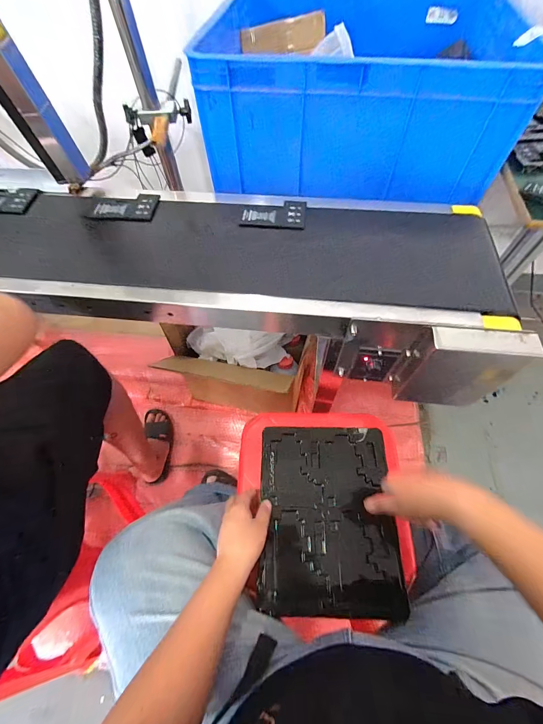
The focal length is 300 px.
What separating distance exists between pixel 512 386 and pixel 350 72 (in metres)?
1.16

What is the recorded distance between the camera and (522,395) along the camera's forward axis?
1.12 meters

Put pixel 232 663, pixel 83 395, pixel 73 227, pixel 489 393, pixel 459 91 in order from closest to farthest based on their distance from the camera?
pixel 232 663
pixel 459 91
pixel 73 227
pixel 83 395
pixel 489 393

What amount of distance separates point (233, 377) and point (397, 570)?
21.88 inches

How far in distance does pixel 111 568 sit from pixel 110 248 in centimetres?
58.4

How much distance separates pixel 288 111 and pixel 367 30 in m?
0.48

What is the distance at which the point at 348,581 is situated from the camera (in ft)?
1.48

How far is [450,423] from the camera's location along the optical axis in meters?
1.06

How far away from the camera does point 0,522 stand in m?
0.38

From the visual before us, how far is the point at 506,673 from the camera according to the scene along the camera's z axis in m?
0.37

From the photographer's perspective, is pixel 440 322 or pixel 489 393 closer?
pixel 440 322

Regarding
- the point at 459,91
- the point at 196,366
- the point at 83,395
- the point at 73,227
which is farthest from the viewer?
the point at 196,366

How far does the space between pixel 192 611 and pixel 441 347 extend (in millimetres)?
422

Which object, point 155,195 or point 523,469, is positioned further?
point 523,469

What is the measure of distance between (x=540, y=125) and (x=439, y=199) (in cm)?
29.0

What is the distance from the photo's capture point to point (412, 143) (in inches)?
21.22

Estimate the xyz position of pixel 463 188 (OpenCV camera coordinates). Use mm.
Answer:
(368, -331, 573)

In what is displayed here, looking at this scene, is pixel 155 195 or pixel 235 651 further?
pixel 155 195

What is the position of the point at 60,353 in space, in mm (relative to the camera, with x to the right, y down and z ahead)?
(-449, -18, 638)

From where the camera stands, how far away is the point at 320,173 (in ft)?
2.00

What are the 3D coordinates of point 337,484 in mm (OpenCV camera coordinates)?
(113, 211, 515)

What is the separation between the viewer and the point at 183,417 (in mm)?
1101

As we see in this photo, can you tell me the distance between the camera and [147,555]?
1.413ft
